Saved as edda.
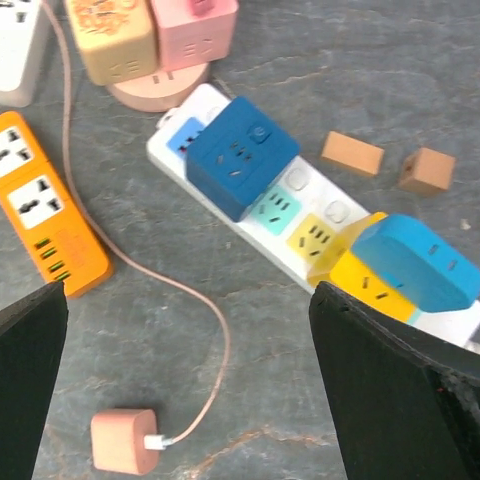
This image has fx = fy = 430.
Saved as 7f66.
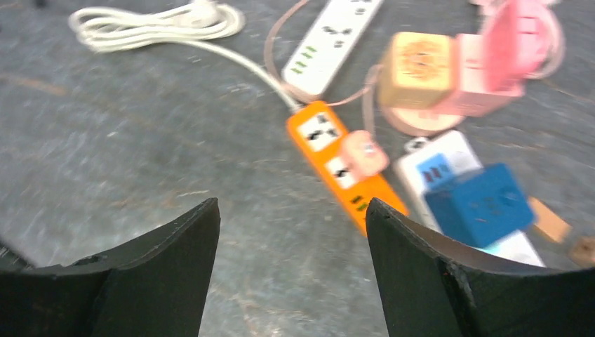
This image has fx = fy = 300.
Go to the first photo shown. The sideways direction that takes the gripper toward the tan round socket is left.
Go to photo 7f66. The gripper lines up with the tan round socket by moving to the right.
